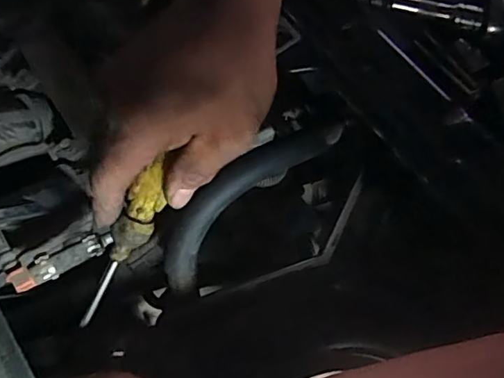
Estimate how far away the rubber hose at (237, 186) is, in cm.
34.7
